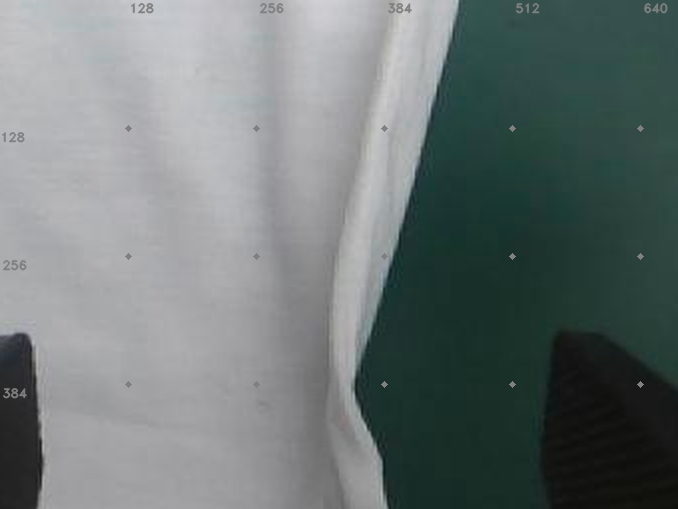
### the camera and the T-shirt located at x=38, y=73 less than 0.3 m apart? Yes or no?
yes

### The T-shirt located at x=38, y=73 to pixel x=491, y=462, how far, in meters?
approximately 0.134 m

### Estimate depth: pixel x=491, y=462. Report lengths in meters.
approximately 0.227 m

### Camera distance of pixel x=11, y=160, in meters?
approximately 0.223 m

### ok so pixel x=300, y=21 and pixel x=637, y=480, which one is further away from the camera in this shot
pixel x=300, y=21

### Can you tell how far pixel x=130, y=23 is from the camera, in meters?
approximately 0.215 m

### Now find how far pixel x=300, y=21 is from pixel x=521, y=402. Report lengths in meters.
approximately 0.097 m

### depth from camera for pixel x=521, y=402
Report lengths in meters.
approximately 0.224 m

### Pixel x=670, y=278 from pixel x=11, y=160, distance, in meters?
approximately 0.148 m

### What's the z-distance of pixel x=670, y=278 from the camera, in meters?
approximately 0.217 m

